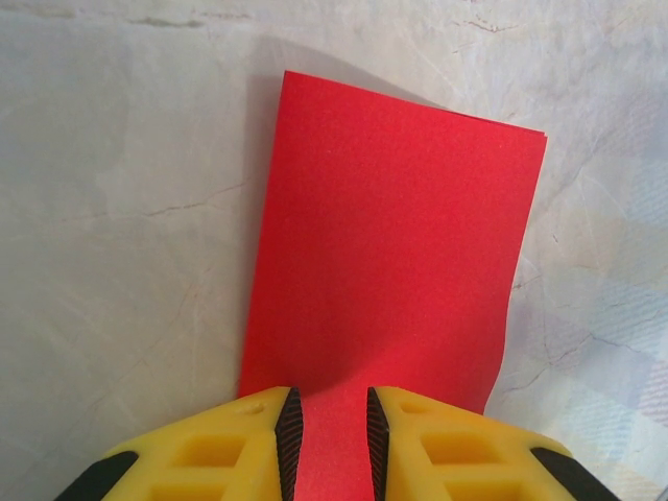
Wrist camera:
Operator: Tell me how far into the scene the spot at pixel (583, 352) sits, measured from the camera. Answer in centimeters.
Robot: About 19.2 centimeters from the camera.
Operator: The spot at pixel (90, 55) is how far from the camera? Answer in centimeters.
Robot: Estimated at 5.5 centimeters.
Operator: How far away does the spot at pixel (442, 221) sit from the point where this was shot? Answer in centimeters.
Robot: The camera is 10.4 centimeters from the spot at pixel (442, 221).
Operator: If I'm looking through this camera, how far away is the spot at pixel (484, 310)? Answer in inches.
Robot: Estimated at 5.1 inches.
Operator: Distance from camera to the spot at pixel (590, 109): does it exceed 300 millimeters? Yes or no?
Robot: no
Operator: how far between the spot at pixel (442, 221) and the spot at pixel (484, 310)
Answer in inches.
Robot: Straight line: 1.6 inches.
